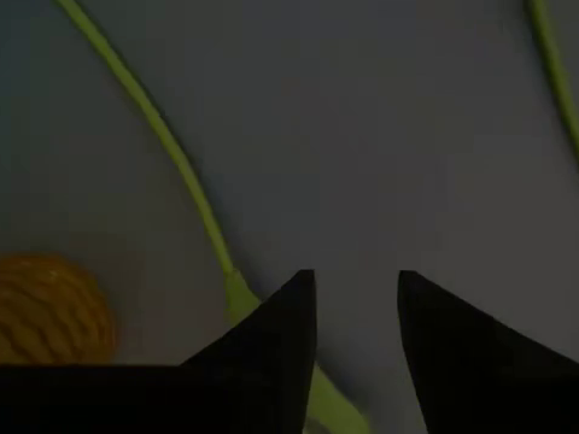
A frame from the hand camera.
Looking through the camera, the stem near 163,133 is about 14.4 cm away.
Depth-wise, of the spot at pixel 5,37 and the yellow vase near 6,314, the nearer is the yellow vase near 6,314.
The camera's distance to the spot at pixel 550,148 comes out to 14.5 cm.
When the spot at pixel 451,22 and the spot at pixel 173,355 are compared by distance to the camera, the closer is the spot at pixel 451,22.
The distance separating the spot at pixel 550,148 and the yellow vase near 6,314 is roughly 19.4 cm.
The depth of the spot at pixel 360,199 is 15.0 cm.
Taking depth into account, the stem near 163,133 and the spot at pixel 451,22 are 11.1 cm apart.
From the spot at pixel 560,21 to the spot at pixel 360,199 it is 9.9 cm.
